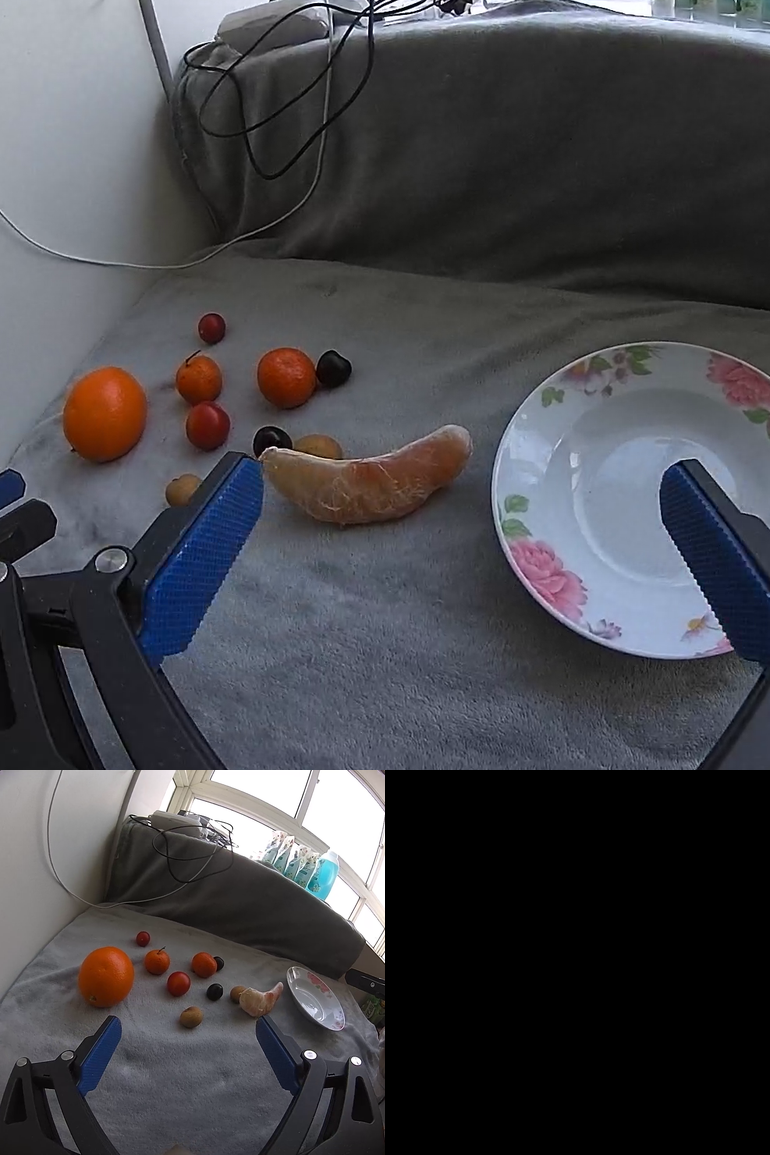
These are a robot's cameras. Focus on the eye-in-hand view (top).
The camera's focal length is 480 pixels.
Am I right that the peeled pomelo segment located at (370, 473) is closer to the camera than the power strip located at (276, 19), or not? Format: JSON
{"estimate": true}
Is the point at (121, 421) less than 60cm from the camera? Format: JSON
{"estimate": true}
For this image, determine the depth of the point at (759, 441). Measure in cm. Format: JSON
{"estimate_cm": 20.3}
